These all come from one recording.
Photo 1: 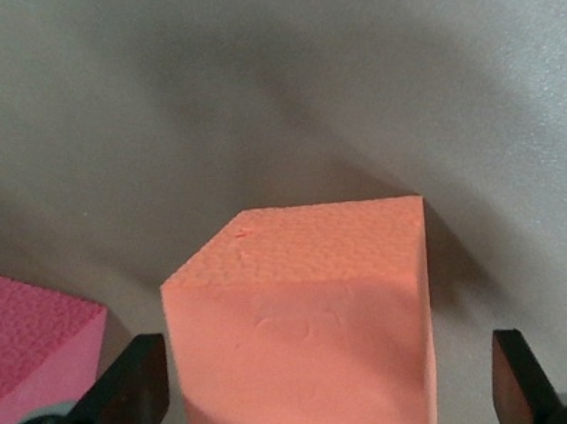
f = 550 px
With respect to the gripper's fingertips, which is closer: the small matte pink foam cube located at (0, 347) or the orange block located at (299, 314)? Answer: The orange block
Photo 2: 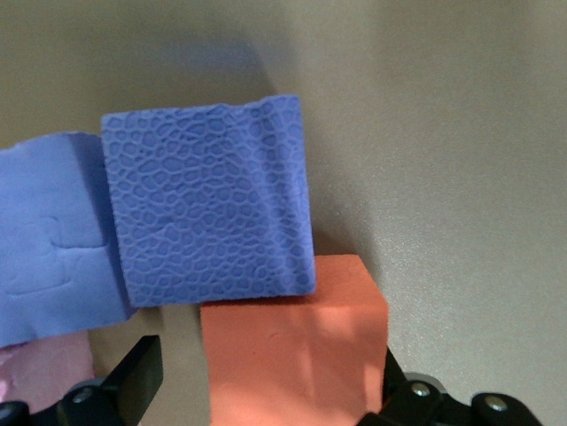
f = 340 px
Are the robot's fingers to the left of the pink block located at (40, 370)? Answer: No
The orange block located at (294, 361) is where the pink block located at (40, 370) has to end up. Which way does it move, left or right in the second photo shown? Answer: Right
